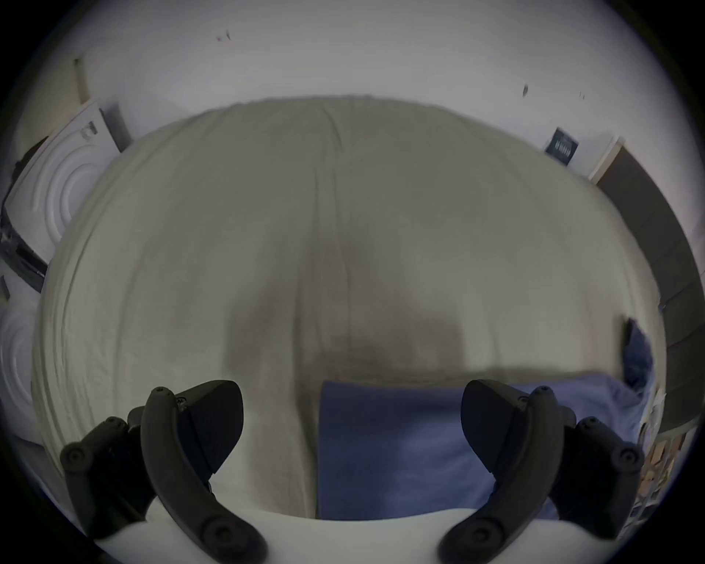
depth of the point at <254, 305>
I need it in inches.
5.7 in
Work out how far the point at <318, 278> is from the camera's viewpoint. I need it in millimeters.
157 mm
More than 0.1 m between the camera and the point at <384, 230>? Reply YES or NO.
YES
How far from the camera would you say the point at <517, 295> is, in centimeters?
16.1 cm
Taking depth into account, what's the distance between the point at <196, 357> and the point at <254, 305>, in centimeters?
6.4 cm
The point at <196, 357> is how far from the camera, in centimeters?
12.3 cm
